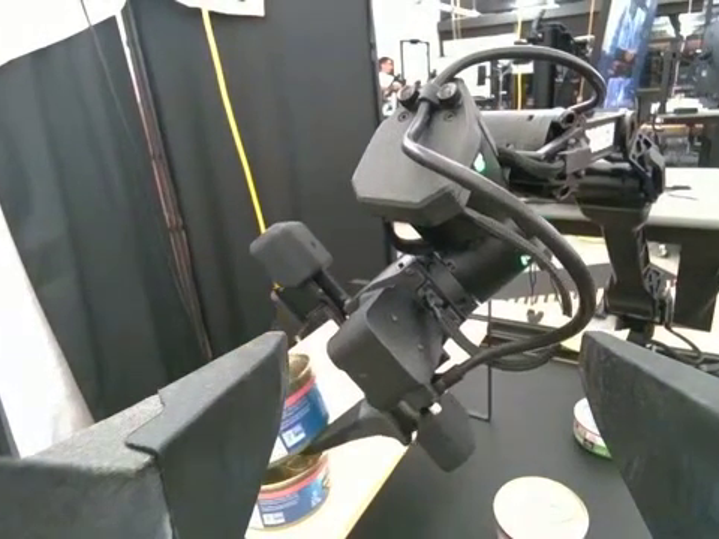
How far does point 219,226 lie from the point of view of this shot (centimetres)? 183 centimetres
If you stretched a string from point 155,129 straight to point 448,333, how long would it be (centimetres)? 155 centimetres
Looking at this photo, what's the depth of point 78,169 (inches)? 50 inches
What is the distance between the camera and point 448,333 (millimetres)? 298 millimetres
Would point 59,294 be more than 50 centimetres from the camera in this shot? yes
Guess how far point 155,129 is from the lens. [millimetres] 1590 millimetres
